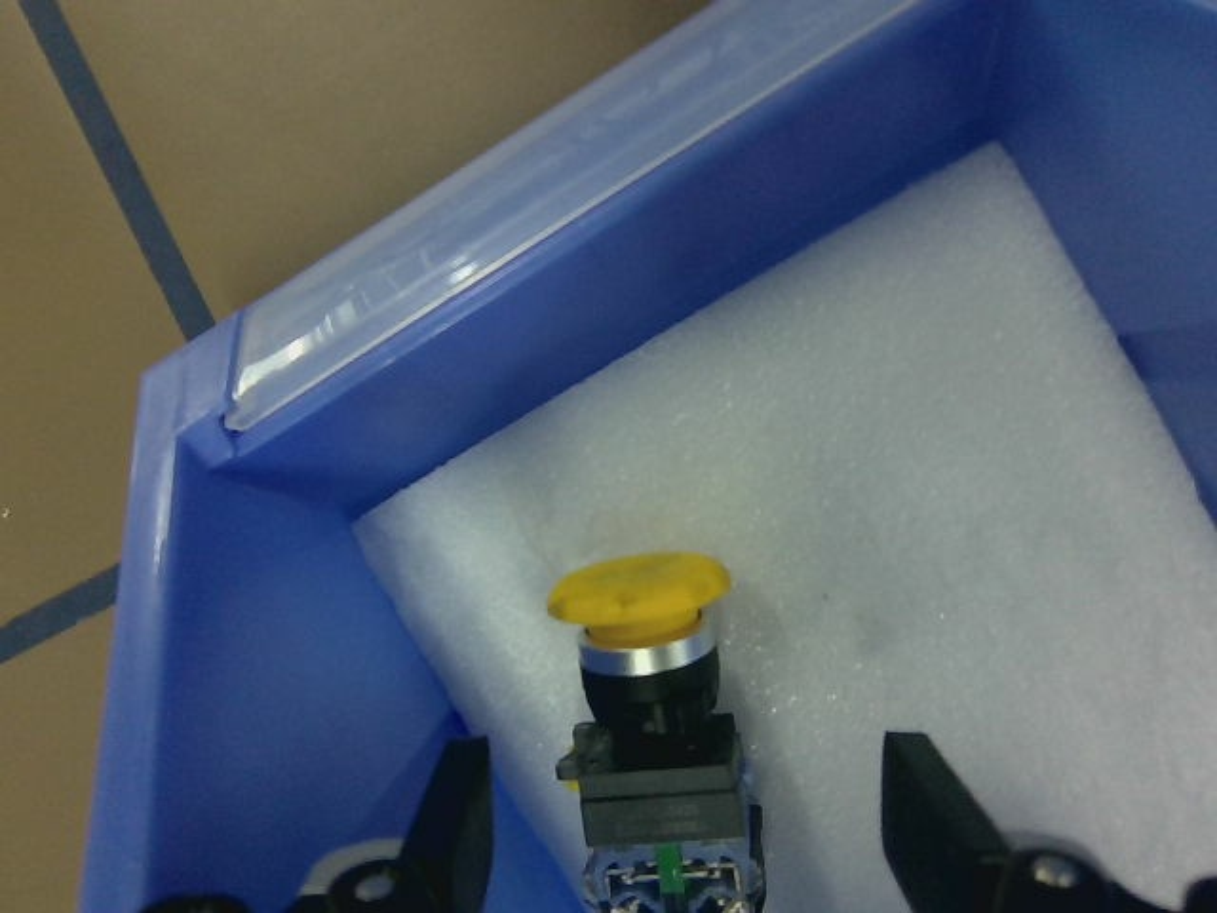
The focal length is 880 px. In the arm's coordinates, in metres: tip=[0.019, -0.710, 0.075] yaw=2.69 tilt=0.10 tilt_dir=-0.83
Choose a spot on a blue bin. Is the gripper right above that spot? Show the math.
Blue bin: pixel (280, 721)
Going straight down, the gripper lands at: (683, 735)
Offset right in the image ≈ -0.070 m
Offset up in the image ≈ 0.014 m
Image right, in the arm's axes = (cos(yaw), sin(yaw)) = (cos(2.69), sin(2.69)) = (-0.900, 0.436)
Image up, in the arm's axes = (-sin(yaw), cos(yaw)) = (-0.436, -0.900)
Move = offset right × image right + offset up × image up = -0.070 × (-0.900, 0.436) + 0.014 × (-0.436, -0.900) = (0.057, -0.043) m
New position = tip + move = (0.019, -0.710) + (0.057, -0.043) = (0.076, -0.753) m
Distance to move = √(0.057² + (-0.043)²) = 0.071 m
Lined up (within 0.02 m)? 0.071 ≥ 0.02, so no
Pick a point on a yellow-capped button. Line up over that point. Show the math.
Yellow-capped button: pixel (639, 600)
Going straight down, the gripper lands at: (683, 735)
Offset right in the image ≈ -0.009 m
Offset up in the image ≈ 0.029 m
Image right, in the arm's axes = (cos(yaw), sin(yaw)) = (cos(2.69), sin(2.69)) = (-0.900, 0.436)
Image up, in the arm's axes = (-sin(yaw), cos(yaw)) = (-0.436, -0.900)
Move = offset right × image right + offset up × image up = -0.009 × (-0.900, 0.436) + 0.029 × (-0.436, -0.900) = (-0.005, -0.030) m
New position = tip + move = (0.019, -0.710) + (-0.005, -0.030) = (0.014, -0.740) m
Distance to move = √((-0.005)² + (-0.030)²) = 0.030 m
Lined up before moving (within 0.02 m)? 0.030 ≥ 0.02, so no
